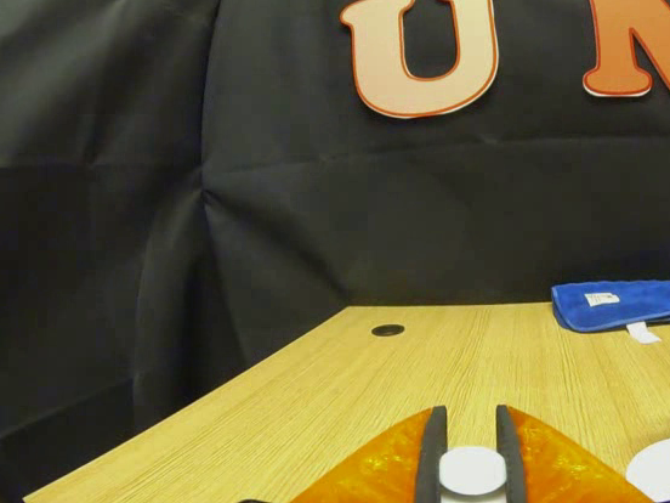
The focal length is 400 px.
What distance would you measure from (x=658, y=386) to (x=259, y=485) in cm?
40.3

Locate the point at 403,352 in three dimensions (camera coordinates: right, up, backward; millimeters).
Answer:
(92, -166, -535)

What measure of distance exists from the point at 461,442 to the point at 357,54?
2.422 feet

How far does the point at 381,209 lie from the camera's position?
0.722 m

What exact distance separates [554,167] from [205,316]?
2.422 ft

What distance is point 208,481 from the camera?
0.270 m

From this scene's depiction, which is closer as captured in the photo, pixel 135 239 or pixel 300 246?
pixel 135 239

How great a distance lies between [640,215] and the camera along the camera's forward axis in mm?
501

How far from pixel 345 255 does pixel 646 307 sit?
562mm

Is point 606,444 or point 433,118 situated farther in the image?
point 433,118

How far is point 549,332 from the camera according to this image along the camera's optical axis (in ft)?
1.663

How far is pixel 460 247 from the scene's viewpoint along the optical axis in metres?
0.681

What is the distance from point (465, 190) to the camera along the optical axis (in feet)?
2.119

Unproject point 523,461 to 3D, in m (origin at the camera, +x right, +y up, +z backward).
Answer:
(0.050, -0.073, -0.090)

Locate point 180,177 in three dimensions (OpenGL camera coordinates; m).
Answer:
(-0.316, 0.155, -0.717)

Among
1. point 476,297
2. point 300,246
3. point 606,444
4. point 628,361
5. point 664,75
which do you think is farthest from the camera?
point 300,246

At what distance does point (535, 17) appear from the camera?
49.9 centimetres

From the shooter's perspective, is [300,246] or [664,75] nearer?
[664,75]

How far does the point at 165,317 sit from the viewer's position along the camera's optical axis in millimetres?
679

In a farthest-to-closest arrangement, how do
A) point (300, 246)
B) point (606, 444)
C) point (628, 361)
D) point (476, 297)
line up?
point (300, 246) → point (476, 297) → point (628, 361) → point (606, 444)

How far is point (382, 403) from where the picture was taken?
15.40 inches

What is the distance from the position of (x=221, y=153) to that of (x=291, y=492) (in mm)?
693

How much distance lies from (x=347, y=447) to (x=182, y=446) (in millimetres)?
172
